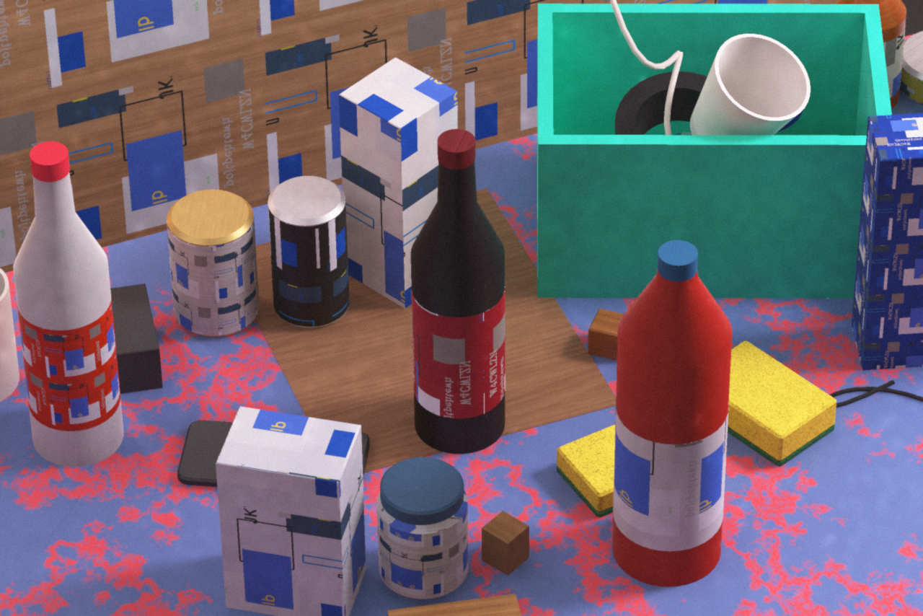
Prompt: If you stretched a string from the bottle near column 671, row 425 straight to the point at column 492, row 380, how long would it be? In feet, please.
Response: ~0.8 ft

Prompt: How far is it from the sponge near column 775, row 406 over to the box near column 135, row 340? In feet, please.
Response: ~1.8 ft

Prompt: How far does the point at column 81, row 615 sit from the jar near column 422, row 528? In feet, please.
Response: ~0.9 ft

Prompt: What depth does the camera see the bottle near column 671, row 425 at? In feet, please.
Response: ~9.3 ft

